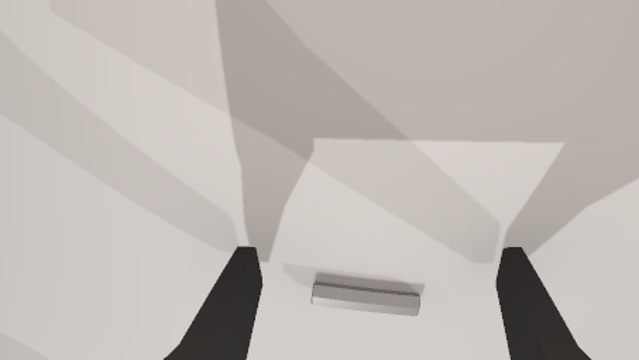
lateral/vertical alignment correction for the spot at pixel (100, 346)
(in cm) No need to be exact. -> left by 12 centimetres; down by 7 centimetres
